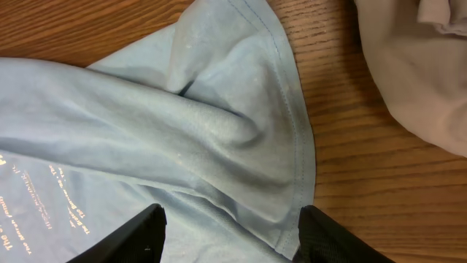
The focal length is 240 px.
> lateral delta fingertips to the beige garment at [416, 57]
Tell me briefly.
Just about 8.1 centimeters right.
> How far ahead of your fingertips is the beige garment at [416, 57], counting only the way the gripper faces? Tell me briefly.
3.5 centimeters from the fingertips.
